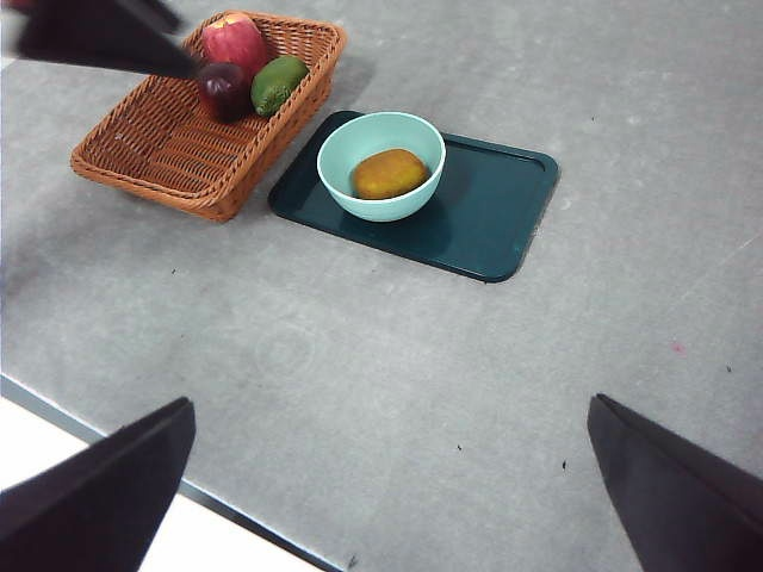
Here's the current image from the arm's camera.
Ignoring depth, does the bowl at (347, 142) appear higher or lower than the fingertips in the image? higher
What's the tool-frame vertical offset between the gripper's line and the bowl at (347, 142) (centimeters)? up by 1.1 cm
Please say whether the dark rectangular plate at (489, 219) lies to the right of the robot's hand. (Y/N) Y
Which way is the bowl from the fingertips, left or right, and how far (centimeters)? left by 4.3 cm
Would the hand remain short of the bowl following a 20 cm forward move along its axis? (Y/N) Y
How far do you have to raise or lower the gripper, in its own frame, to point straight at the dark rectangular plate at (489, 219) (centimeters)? down by 5.6 cm
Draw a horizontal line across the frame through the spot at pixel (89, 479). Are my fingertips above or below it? above
